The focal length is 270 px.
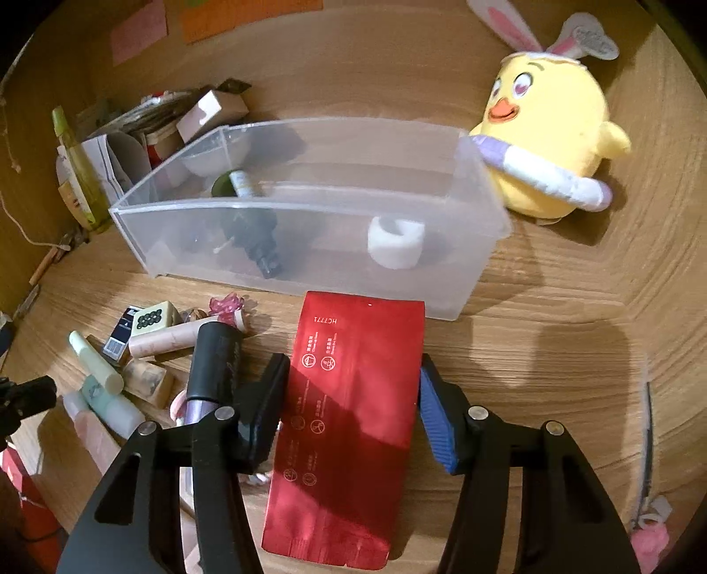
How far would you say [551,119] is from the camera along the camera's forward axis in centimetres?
13.6

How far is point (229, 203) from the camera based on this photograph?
4.83 inches

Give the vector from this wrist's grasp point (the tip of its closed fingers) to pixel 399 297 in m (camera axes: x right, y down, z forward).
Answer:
(0.029, -0.034, 0.027)

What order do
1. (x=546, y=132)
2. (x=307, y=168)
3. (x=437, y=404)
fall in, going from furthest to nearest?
(x=307, y=168) > (x=546, y=132) > (x=437, y=404)

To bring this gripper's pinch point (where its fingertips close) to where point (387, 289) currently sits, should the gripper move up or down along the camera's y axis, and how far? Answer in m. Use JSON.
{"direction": "up", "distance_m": 0.039}

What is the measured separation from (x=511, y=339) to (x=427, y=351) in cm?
5.8

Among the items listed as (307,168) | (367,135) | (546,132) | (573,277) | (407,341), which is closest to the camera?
(407,341)

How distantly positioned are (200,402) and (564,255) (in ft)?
0.976

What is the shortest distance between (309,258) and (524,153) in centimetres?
17.6

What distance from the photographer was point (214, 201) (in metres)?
0.125

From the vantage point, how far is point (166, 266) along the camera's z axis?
0.191 m

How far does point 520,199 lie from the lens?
0.634 feet

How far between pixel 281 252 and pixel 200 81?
0.361 meters

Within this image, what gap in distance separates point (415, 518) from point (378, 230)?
0.440ft

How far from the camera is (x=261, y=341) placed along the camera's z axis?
158 mm

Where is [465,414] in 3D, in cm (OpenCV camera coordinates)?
(3.8, 3.9, 7.6)

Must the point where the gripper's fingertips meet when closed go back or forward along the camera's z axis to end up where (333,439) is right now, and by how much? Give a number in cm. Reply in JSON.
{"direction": "back", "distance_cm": 3.3}

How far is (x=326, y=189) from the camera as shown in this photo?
0.885 ft

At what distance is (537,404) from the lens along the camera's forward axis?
0.118 meters

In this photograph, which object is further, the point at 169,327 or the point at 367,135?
the point at 367,135

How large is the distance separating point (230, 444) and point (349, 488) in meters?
0.051

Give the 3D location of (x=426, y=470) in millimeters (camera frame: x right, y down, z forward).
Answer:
(37, 84, 105)

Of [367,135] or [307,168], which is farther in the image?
[307,168]

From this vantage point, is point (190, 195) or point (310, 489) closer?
point (310, 489)

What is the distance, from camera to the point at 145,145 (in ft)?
0.798

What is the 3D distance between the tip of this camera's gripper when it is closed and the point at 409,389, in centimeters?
3.6

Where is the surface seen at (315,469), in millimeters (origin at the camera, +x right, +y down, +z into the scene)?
(-13, 70, 92)
